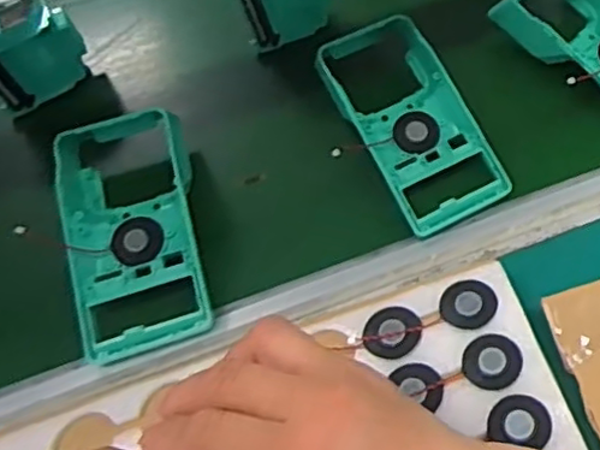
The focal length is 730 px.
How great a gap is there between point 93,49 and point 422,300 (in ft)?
1.50

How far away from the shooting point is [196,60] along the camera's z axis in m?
0.72

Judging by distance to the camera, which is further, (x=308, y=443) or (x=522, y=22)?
(x=522, y=22)

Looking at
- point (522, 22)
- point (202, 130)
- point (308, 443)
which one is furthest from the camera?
point (202, 130)

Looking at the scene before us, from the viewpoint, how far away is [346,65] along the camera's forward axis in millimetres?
615

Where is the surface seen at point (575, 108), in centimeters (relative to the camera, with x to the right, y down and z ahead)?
(22.1, -9.4, 55.2)

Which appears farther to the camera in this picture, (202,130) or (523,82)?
(202,130)

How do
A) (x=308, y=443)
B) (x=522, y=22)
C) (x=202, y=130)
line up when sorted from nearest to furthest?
(x=308, y=443) < (x=522, y=22) < (x=202, y=130)

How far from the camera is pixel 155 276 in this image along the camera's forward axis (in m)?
0.55

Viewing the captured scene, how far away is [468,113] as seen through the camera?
21.49 inches

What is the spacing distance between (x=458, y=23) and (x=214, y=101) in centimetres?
23.1

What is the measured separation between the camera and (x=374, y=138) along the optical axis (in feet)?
1.83

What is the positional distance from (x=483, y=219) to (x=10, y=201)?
15.28 inches

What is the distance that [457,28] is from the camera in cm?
61.3

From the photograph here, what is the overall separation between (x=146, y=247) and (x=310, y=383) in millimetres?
296

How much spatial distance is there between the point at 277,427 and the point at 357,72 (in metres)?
0.40

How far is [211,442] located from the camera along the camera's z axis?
274 millimetres

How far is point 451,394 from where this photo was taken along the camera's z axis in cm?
40.8

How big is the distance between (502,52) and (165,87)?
0.31 meters

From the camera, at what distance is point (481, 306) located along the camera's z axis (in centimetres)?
43.3

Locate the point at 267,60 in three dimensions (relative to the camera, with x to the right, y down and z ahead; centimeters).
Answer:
(-2.6, -15.2, 68.7)

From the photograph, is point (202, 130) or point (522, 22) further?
point (202, 130)

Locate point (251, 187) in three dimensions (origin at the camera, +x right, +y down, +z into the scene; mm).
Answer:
(-33, -31, 595)
